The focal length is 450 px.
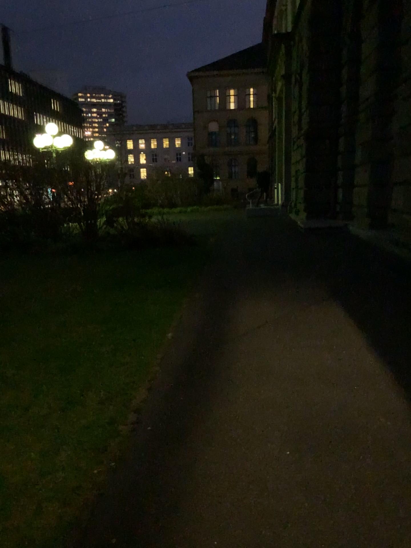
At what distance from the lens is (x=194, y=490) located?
2.22 m

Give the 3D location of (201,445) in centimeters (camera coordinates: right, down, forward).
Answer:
(-2, 101, 259)

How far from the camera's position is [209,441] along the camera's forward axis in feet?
8.63

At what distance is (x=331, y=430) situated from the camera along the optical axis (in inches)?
105

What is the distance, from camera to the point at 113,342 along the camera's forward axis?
4.26 metres

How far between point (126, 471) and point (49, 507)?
1.38ft

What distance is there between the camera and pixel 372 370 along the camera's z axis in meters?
3.48

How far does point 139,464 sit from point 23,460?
0.63 metres

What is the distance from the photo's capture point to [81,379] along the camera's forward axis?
350 cm

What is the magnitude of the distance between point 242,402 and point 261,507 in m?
0.99

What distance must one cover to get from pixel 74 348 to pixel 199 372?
1261 millimetres

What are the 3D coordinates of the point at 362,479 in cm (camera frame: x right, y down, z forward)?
(77, 104, 223)

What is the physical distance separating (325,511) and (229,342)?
2205 millimetres

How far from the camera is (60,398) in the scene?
3.19 m

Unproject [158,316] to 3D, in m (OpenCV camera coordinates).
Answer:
(-0.51, 0.54, 4.99)

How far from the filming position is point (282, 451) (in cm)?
248

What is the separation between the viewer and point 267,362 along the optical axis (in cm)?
372
